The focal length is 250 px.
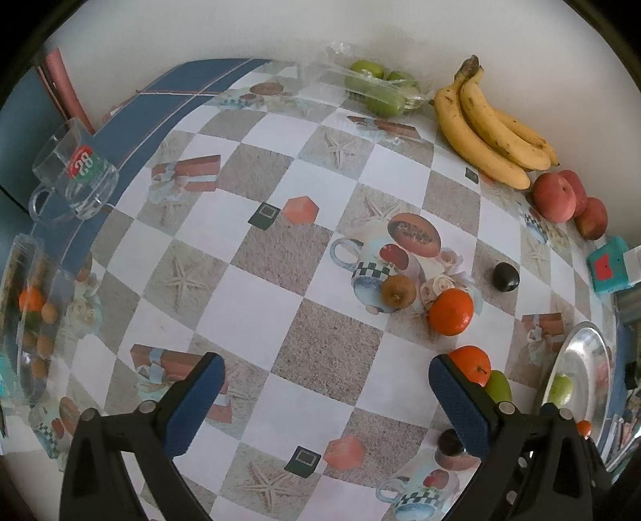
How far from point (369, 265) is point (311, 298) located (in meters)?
0.055

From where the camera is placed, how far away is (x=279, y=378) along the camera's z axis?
166mm

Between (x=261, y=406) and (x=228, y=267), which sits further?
(x=228, y=267)

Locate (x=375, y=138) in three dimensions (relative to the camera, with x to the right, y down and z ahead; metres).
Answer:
(0.058, -0.162, 0.242)

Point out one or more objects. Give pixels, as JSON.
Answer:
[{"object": "glass mug", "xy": [76, 176]}, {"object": "glass jar", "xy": [93, 188]}]

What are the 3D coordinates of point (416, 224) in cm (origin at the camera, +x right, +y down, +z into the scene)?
(8.5, -5.4, 21.3)

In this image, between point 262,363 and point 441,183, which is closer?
point 262,363

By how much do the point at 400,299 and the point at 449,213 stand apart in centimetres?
11.9

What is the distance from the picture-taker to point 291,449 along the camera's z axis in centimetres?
15.0

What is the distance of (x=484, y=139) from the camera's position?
22.1 centimetres

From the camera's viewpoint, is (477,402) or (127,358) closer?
(477,402)

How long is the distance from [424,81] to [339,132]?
17.4 centimetres

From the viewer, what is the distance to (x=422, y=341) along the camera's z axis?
182 millimetres

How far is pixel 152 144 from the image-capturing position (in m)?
0.230

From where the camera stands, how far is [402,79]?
23.9 centimetres

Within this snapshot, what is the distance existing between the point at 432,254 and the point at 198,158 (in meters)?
0.258

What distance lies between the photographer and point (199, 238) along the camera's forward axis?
0.638ft

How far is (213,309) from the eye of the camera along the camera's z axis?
17.7 cm
